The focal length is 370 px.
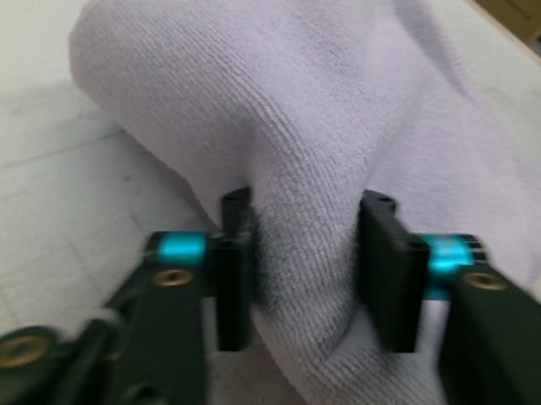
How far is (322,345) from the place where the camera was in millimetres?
79

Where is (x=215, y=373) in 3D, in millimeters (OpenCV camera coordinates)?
(-16, 49, 103)

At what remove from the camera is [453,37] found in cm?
30.9

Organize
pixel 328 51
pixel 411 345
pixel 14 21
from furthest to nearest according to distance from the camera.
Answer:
1. pixel 14 21
2. pixel 328 51
3. pixel 411 345

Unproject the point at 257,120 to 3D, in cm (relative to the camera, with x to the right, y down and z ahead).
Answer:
(-0.3, -1.9, 8.5)

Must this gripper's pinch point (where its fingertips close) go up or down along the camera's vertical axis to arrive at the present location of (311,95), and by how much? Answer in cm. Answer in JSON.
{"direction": "up", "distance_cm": 3.4}

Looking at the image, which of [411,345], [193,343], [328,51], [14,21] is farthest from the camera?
[14,21]

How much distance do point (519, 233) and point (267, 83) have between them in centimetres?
16.3

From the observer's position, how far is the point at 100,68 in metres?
0.088

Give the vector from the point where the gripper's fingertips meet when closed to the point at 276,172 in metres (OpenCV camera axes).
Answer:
(-0.008, -0.014, -0.029)

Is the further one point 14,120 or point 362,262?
point 14,120

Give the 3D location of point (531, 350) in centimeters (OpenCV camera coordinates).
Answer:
(3.8, 2.2, 5.3)

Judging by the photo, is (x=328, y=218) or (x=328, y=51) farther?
(x=328, y=51)

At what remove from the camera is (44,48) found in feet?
0.462

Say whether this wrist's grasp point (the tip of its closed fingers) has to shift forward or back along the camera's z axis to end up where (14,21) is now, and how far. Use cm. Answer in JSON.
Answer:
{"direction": "forward", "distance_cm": 2.9}

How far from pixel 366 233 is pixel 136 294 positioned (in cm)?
5.1

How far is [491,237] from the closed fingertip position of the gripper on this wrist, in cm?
10.5

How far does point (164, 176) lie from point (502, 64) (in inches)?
12.87

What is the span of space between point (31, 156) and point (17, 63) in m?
0.043

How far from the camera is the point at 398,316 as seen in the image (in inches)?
2.89

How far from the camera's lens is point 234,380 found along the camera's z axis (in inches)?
4.09

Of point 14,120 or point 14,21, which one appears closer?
point 14,120

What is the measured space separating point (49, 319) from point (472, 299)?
0.323ft

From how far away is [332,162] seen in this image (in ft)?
0.280

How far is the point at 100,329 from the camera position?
6.1 cm

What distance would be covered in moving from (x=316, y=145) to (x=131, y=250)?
66mm

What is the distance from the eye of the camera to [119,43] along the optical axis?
0.279 feet
